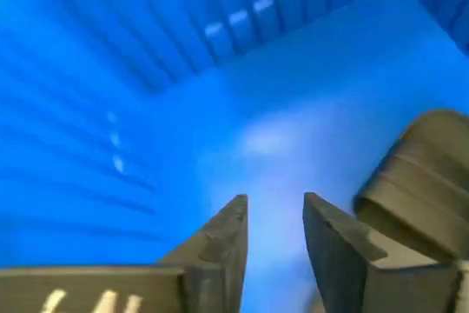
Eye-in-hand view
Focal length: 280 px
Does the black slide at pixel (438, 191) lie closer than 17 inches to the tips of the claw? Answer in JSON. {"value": true}
